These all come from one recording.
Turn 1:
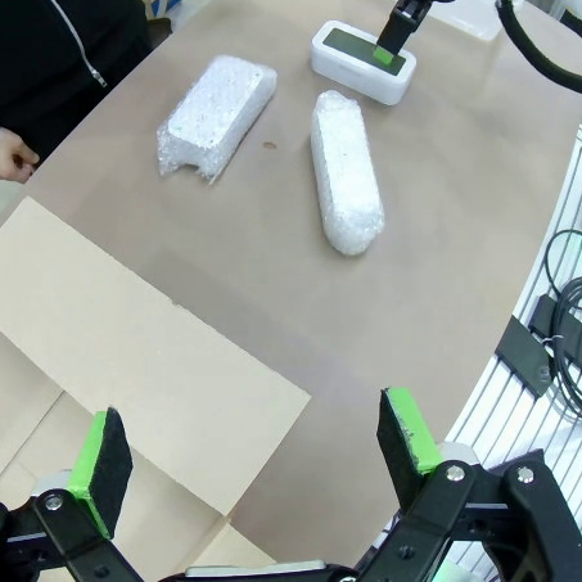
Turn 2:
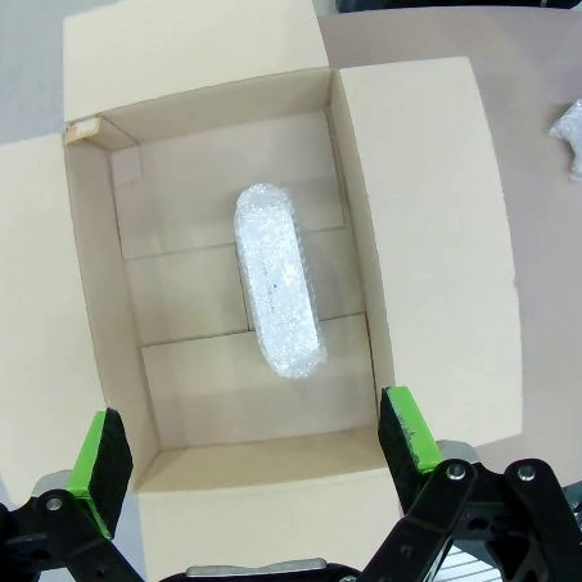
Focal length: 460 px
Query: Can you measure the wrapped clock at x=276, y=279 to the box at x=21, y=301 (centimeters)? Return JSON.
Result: {"value_cm": 22.8}
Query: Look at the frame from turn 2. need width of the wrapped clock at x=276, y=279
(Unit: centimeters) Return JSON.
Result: {"value_cm": 5.3}
